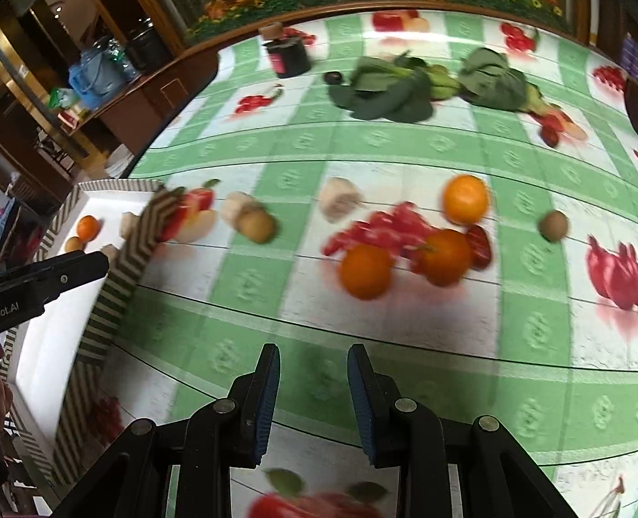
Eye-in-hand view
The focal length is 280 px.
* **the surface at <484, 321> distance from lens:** 5.5 inches
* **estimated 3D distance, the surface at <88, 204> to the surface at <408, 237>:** 17.0 inches
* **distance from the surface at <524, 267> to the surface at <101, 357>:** 13.5 inches
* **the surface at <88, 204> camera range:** 12.1 inches
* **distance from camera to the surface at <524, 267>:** 5.8 inches
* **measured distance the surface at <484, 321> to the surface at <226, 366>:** 6.4 inches
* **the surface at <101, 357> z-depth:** 7.1 inches
